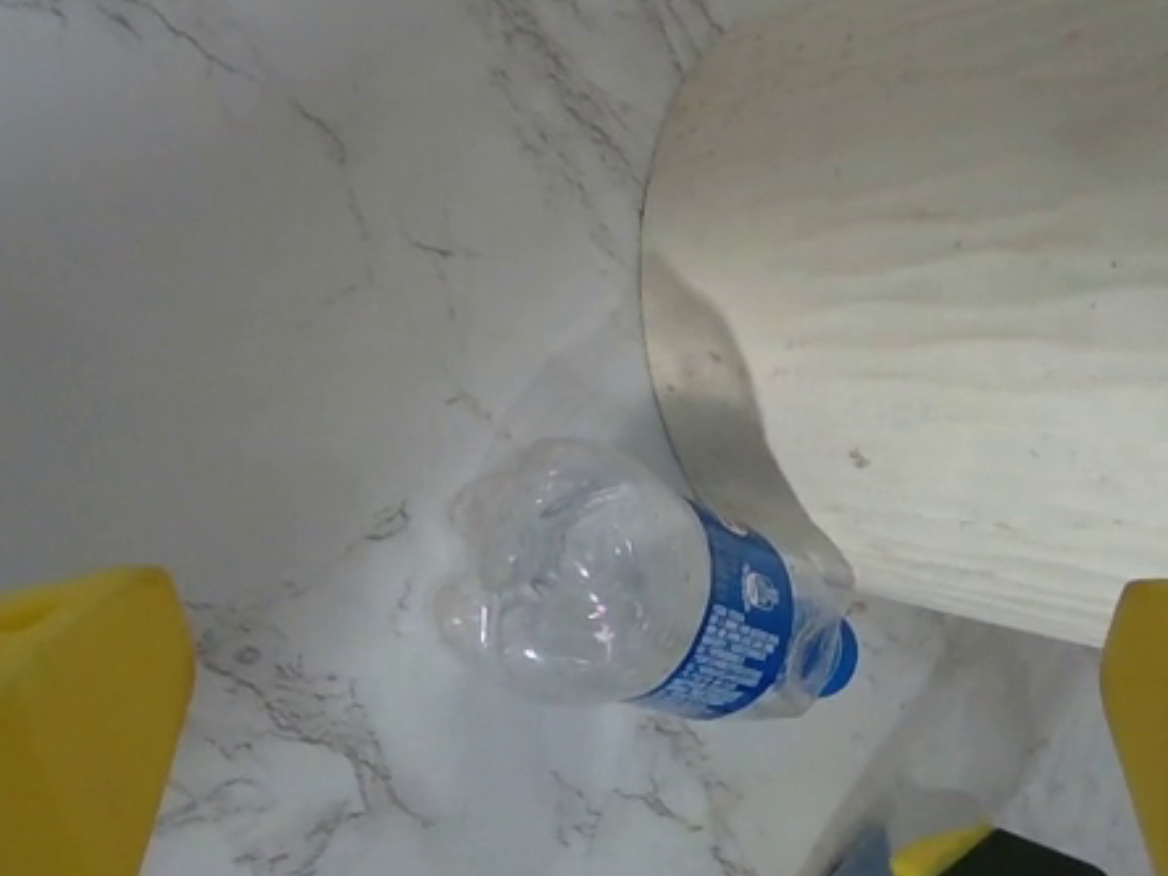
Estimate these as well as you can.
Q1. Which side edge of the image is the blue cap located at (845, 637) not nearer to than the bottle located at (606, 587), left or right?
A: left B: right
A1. A

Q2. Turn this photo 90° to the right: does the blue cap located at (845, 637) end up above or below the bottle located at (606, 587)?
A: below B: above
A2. A

